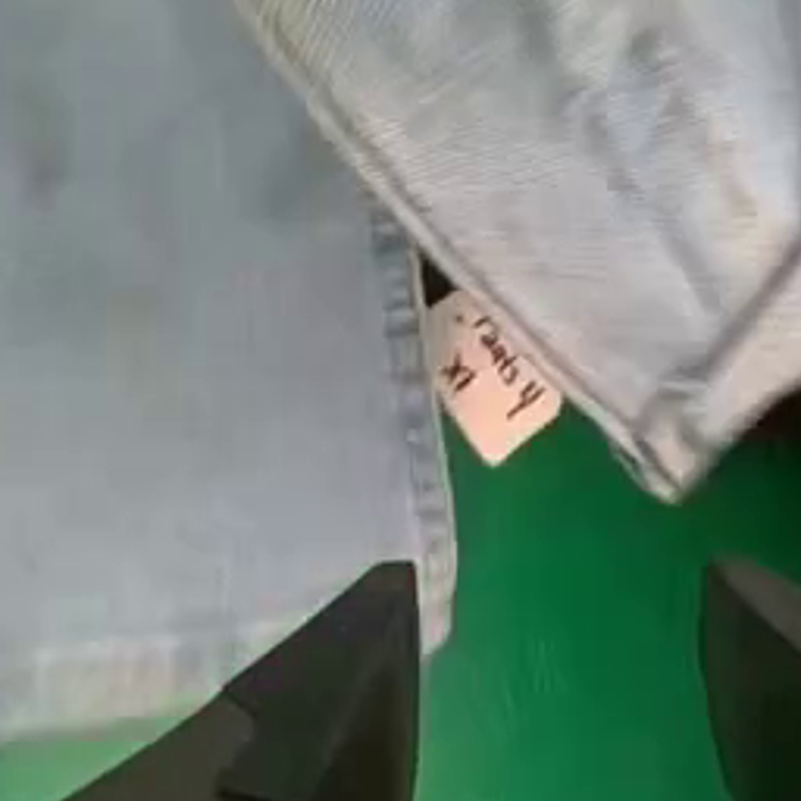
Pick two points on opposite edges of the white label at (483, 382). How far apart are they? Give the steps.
True size ≈ 4.8 cm
Endpoints: (430, 318), (530, 438)
Size in the image = √((530 - 430)² + (438 - 318)²) = 156 px
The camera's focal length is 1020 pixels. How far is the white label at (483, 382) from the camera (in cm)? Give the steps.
Distance from the camera = focal length · true size / size in the image = 1020 · 4.8 / 156 = 31.4 cm
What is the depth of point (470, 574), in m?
0.295
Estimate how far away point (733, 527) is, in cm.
35.8
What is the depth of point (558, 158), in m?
0.165
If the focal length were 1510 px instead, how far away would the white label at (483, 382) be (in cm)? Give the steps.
Distance from the camera = focal length · true size / size in the image = 1510 · 4.8 / 156 = 46.5 cm
